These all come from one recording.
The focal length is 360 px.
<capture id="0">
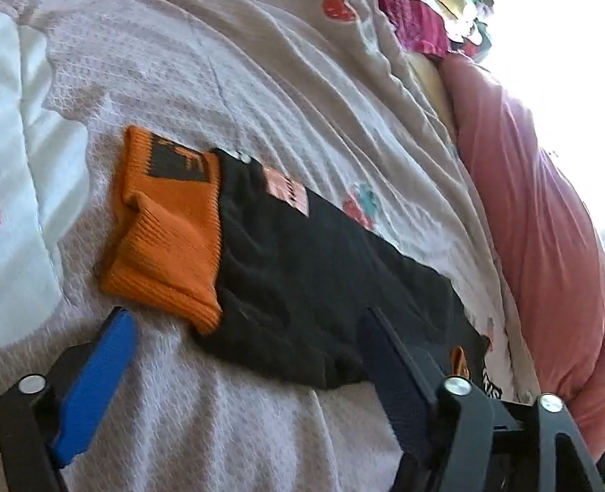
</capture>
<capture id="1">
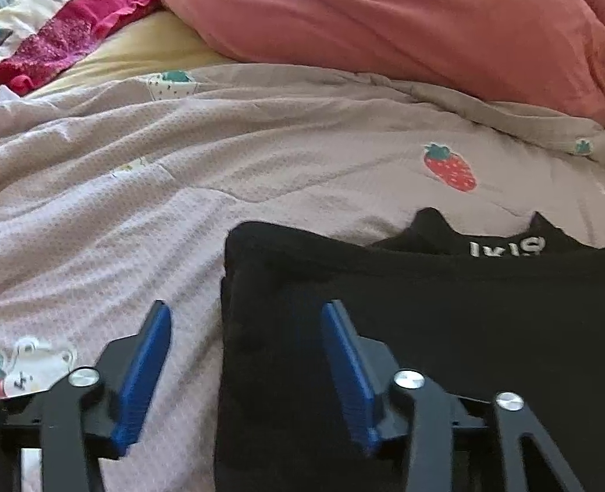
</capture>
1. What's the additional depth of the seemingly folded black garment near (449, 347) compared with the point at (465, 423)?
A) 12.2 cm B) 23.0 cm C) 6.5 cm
A
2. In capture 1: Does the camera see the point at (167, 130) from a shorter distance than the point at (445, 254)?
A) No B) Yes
A
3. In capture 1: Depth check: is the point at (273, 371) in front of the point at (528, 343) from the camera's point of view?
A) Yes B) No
A
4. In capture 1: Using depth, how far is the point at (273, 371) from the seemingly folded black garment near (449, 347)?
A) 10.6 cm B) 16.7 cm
A
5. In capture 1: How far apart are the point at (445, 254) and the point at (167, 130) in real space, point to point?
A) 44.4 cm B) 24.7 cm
B
